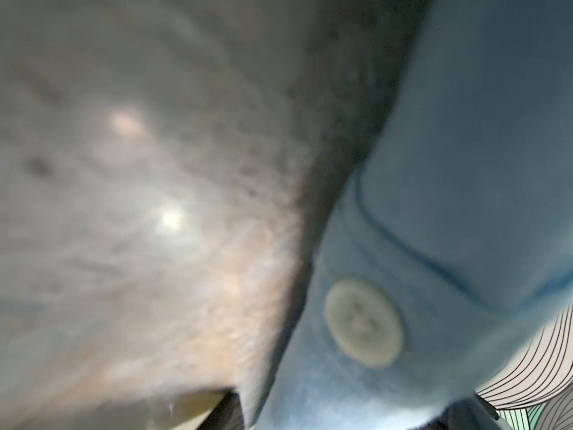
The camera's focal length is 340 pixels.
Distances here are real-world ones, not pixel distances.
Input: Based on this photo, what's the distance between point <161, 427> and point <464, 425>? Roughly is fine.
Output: 3 inches
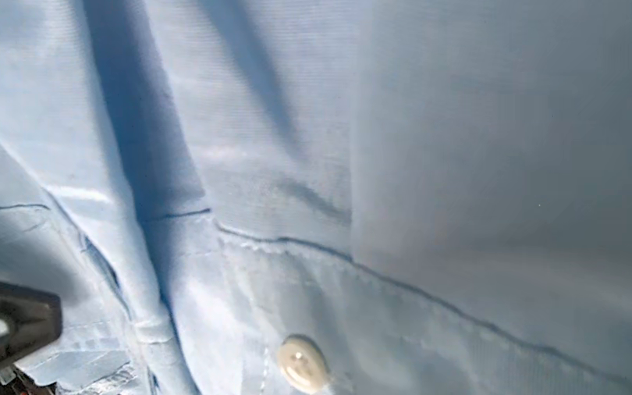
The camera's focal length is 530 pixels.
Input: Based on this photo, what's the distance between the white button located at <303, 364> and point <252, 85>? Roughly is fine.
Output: 2 inches
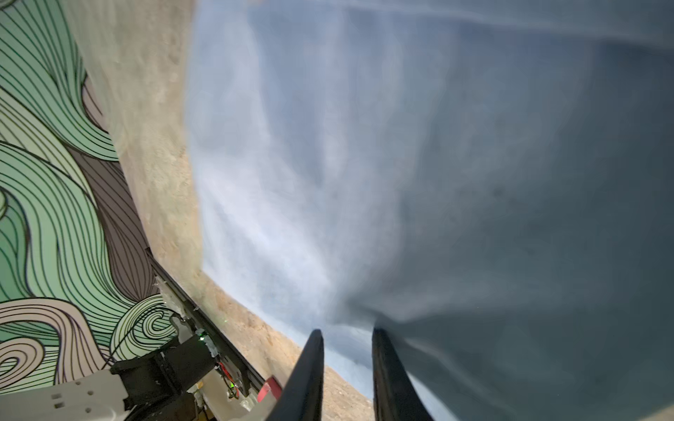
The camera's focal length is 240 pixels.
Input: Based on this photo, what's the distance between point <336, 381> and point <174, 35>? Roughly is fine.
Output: 12 inches
